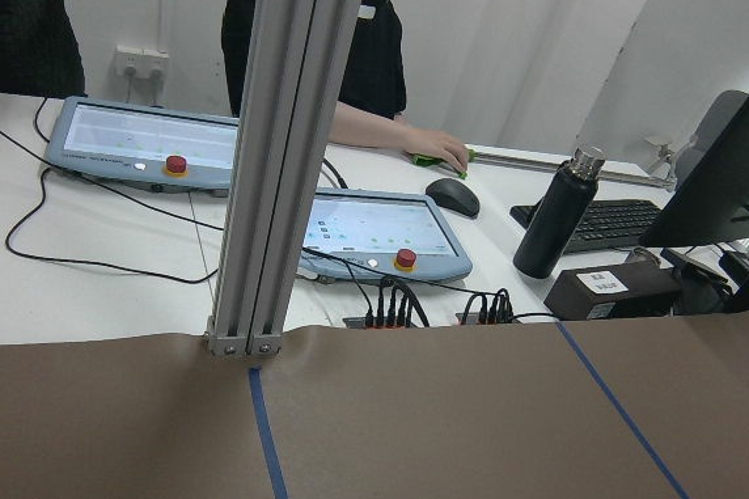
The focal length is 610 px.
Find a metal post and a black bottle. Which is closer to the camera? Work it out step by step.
Metal post: at (303, 33), depth ≈ 39.3 cm
Black bottle: at (574, 185), depth ≈ 94.2 cm
Compare the depths: 39.3 < 94.2
Answer: metal post
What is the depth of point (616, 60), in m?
2.096
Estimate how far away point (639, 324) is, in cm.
82.8
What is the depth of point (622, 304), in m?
0.955
